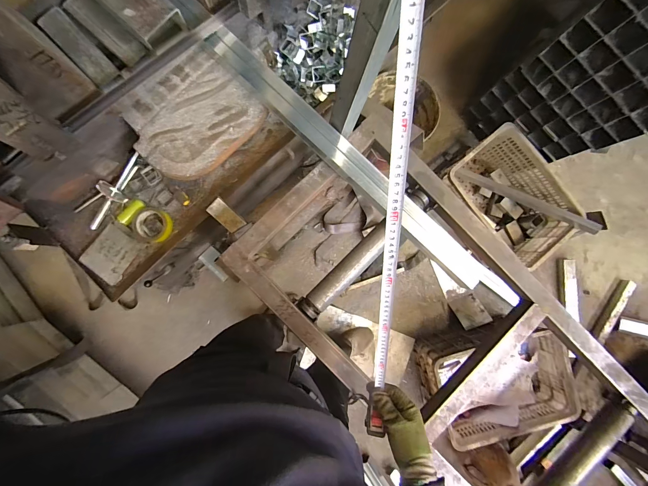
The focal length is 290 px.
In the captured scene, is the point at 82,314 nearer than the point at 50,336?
No

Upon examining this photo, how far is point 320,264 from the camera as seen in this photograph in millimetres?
1391

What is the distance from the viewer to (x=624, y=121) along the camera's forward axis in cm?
89.8

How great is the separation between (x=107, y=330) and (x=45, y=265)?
16.44 inches

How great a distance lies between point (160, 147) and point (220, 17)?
32.5 centimetres

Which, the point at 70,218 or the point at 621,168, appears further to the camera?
the point at 621,168

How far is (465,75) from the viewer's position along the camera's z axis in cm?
138.9

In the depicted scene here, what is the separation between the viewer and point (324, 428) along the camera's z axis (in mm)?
326

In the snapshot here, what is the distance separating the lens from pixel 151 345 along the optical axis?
1.331 metres

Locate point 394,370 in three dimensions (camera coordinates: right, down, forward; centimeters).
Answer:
(33.0, 60.0, 137.0)

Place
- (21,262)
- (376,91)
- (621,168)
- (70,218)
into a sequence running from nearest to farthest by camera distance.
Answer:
(70,218), (376,91), (21,262), (621,168)

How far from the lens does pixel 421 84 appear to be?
1.094 meters

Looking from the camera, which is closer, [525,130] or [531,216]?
[525,130]

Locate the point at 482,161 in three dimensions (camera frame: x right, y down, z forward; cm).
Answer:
(76.1, -39.0, 139.7)

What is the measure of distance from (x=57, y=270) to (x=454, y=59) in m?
2.120

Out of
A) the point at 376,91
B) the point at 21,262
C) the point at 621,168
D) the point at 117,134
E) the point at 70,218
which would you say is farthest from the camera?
the point at 621,168

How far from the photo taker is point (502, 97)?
1.184 m

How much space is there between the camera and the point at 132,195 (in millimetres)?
894

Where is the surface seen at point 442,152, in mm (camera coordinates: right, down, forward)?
(579, -445, 1425)

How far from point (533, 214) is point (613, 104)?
537mm

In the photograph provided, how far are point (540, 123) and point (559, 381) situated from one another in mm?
1064

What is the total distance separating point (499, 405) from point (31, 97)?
1801 mm

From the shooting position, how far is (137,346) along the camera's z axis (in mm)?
1320
